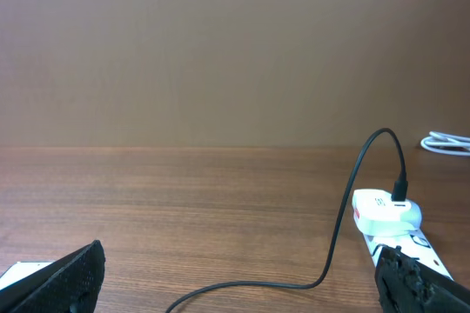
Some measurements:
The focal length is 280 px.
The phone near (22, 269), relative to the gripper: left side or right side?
Left.
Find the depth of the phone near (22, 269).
Approx. 34 cm.
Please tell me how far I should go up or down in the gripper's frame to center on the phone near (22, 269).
Down: 19 cm.
